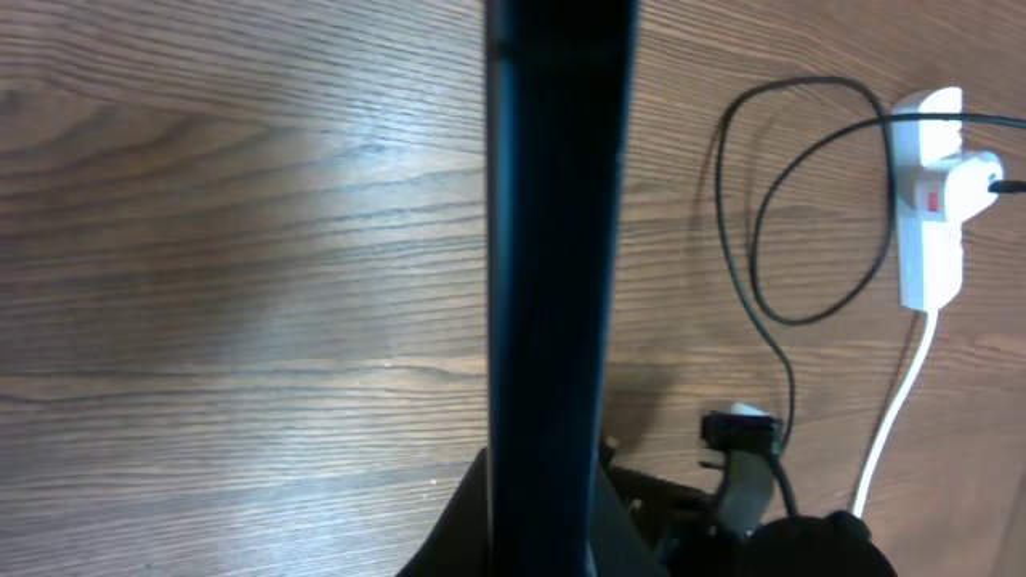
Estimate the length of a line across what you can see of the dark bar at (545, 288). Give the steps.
Actual span ≈ 1.1 cm
Endpoints: (489, 288), (611, 288)
Span in the image = 611 - 489 = 122 px
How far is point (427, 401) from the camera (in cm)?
31.9
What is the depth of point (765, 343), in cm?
44.3
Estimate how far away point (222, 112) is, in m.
0.242
